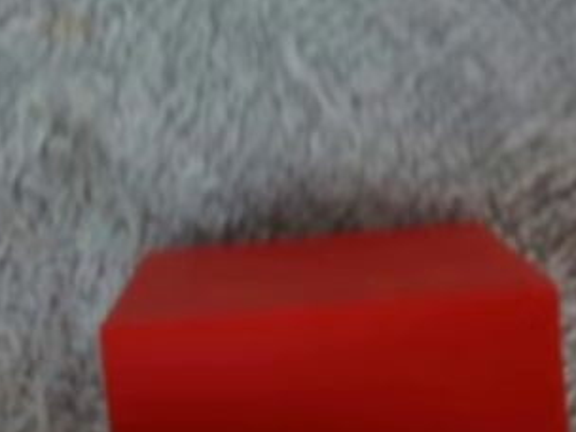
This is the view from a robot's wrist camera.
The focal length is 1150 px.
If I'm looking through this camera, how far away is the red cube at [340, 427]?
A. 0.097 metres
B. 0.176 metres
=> A.
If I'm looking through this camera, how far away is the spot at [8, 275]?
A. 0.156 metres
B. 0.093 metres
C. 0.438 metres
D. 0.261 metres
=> A.
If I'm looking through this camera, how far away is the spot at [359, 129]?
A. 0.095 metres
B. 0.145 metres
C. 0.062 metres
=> B.
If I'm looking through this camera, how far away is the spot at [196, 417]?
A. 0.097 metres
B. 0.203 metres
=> A.
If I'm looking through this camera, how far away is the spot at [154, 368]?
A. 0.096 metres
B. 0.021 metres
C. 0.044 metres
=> A.
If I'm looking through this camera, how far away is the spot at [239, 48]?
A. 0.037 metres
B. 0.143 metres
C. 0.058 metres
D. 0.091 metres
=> B.
